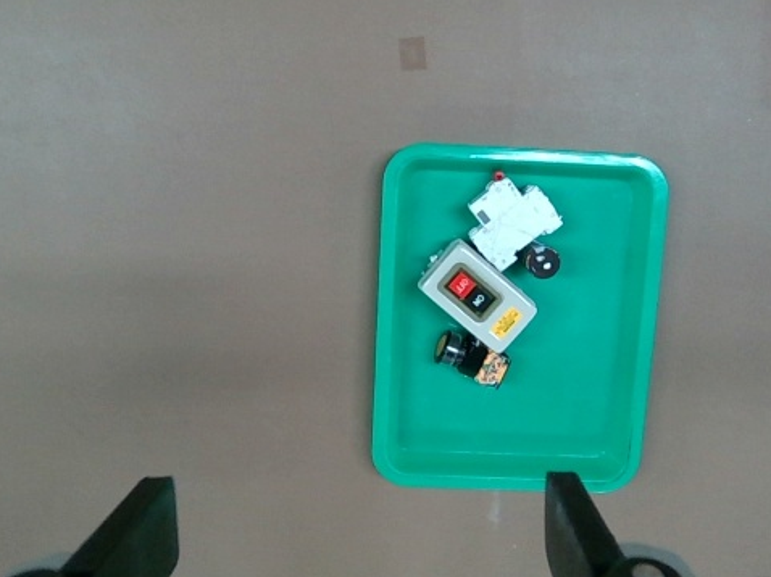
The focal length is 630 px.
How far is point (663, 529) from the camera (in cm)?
65.1
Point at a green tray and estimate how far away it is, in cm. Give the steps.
Position in the image: (568, 405)
Edges: (510, 488), (527, 150)
Apparent span = √((527 - 510)² + (488 - 150)²) = 338 px
True span ≈ 32.7 cm
Distance from the camera = focal length · true span / apparent span = 630 · 32.7 / 338 = 60.9 cm
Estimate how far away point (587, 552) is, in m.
0.11
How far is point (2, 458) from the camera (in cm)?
63.2
